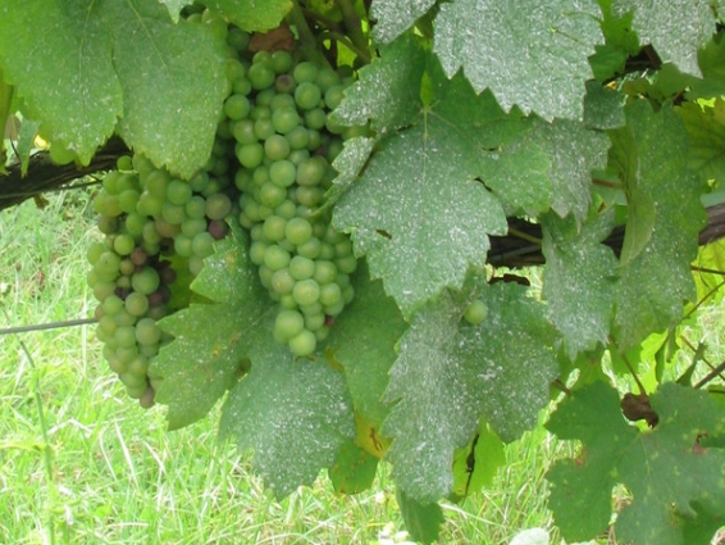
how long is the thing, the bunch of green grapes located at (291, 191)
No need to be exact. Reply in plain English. At its longest, the bunch of green grapes located at (291, 191) measures roughly 14 cm.
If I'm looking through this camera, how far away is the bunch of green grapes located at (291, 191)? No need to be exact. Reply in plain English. The distance between the camera and the bunch of green grapes located at (291, 191) comes out to 89 cm.
